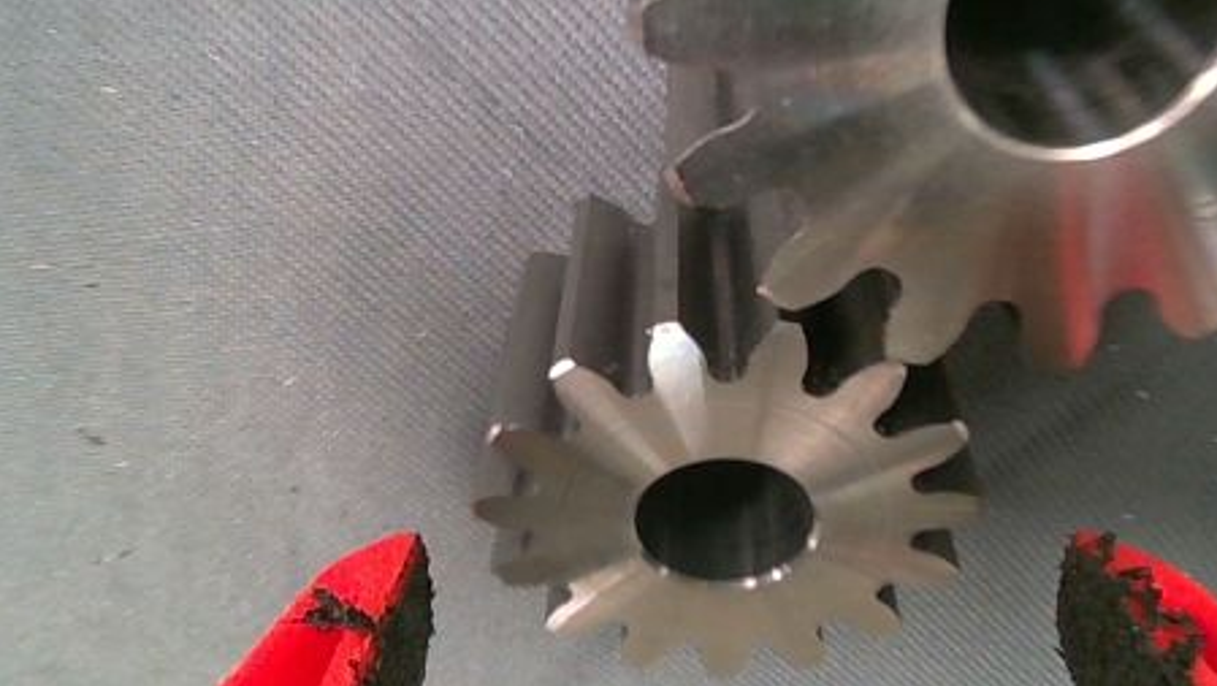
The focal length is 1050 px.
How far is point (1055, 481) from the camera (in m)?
0.116
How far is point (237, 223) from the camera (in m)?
0.100
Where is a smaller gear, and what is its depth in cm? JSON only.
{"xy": [725, 483], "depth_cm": 9.3}
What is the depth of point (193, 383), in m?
0.111
